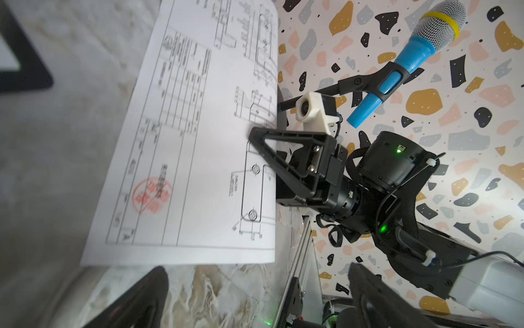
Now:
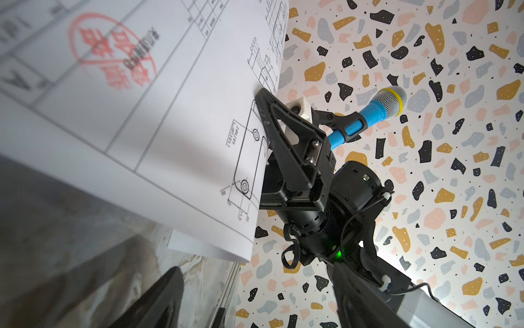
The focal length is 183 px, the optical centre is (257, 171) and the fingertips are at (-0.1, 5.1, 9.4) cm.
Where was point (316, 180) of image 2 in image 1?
[319, 186]
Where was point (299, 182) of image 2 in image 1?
[304, 191]
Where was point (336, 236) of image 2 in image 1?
[374, 215]
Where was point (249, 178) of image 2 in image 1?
[256, 206]
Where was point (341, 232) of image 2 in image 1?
[377, 212]
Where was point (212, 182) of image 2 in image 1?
[224, 226]
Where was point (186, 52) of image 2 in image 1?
[185, 162]
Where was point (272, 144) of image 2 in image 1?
[273, 167]
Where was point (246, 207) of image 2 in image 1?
[257, 229]
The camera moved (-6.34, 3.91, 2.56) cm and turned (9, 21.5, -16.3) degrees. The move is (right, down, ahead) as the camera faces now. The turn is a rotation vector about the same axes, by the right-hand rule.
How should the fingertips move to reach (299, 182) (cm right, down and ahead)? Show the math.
Same point in image 1: (304, 191)
Lens distortion: small
Corrected for the turn = (304, 191) rotated by (-9, -21.5, 16.3) degrees = (224, 223)
Shift in x = 224 - 299 = -75 px
Pixels from centre = 224 - 257 = -33 px
Depth = (focal length * move right - pixels from centre * move ahead) / shift = (183 * (-6.34) - (-33) * 2.56) / (-75) = (-1160.22 - (-84.48)) / (-75) = -1075.74 / (-75) = 14.3 cm
Right of the camera = (x - centre x) * depth / focal length = (299 - 257) * 14.3 / 183 = 3.3 cm
Down from the camera = (y - centre y) * depth / focal length = (182 - 171) * 14.3 / 183 = 0.9 cm
From the fingertips = (right, down, depth) - fingertips = (3.3, 0.9, 14.3) - (-0.1, 5.1, 9.4) = (3.4, -4.2, 4.9) cm
Between the fingers? no
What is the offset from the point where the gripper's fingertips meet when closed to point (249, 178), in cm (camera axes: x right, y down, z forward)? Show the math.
Same point in image 1: (256, 206)
Lens distortion: small
Corrected for the turn = (256, 206) rotated by (-9, -21.5, 16.3) degrees = (167, 229)
Shift in x = 167 - 249 = -82 px
Pixels from centre = 167 - 257 = -90 px
Depth = (focal length * move right - pixels from centre * move ahead) / shift = (183 * (-6.34) - (-90) * 2.56) / (-82) = (-1160.22 - (-230.4)) / (-82) = -929.82 / (-82) = 11.3 cm
Right of the camera = (x - centre x) * depth / focal length = (249 - 257) * 11.3 / 183 = -0.5 cm
Down from the camera = (y - centre y) * depth / focal length = (178 - 171) * 11.3 / 183 = 0.4 cm
From the fingertips = (right, down, depth) - fingertips = (-0.5, 0.4, 11.3) - (-0.1, 5.1, 9.4) = (-0.4, -4.7, 1.9) cm
Between the fingers? no
